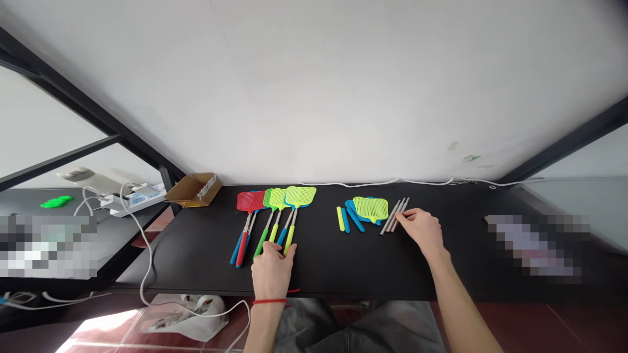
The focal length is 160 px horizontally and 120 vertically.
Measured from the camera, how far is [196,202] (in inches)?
20.52

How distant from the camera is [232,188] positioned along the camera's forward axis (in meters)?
0.668

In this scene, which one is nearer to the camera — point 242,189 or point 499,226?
point 499,226

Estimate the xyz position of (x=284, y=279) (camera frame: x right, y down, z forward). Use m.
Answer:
(-0.061, 0.257, 0.295)

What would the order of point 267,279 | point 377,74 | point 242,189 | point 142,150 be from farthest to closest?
point 242,189 > point 142,150 > point 377,74 > point 267,279

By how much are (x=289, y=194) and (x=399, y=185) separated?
407 millimetres

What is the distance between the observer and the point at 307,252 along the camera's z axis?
409mm

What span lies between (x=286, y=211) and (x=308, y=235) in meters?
0.122

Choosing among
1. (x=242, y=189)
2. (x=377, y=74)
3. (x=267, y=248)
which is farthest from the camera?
(x=242, y=189)

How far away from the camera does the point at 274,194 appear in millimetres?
547

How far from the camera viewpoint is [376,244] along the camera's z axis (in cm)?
42.3

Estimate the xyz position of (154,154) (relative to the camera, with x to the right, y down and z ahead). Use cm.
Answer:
(-49.9, -9.3, 47.9)

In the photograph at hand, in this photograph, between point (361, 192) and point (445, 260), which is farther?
point (361, 192)

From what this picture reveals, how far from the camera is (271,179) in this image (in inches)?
24.01

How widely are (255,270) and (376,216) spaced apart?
335 mm

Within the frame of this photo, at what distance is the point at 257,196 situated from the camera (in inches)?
21.67

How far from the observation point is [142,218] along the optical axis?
52.2 cm

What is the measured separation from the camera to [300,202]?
51.1cm

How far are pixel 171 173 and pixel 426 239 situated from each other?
0.773m

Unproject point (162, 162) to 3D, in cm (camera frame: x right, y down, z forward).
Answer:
(-49.4, -6.0, 49.9)

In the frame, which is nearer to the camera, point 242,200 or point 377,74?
point 377,74

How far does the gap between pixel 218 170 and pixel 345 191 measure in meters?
0.462

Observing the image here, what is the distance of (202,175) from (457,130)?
2.943 ft
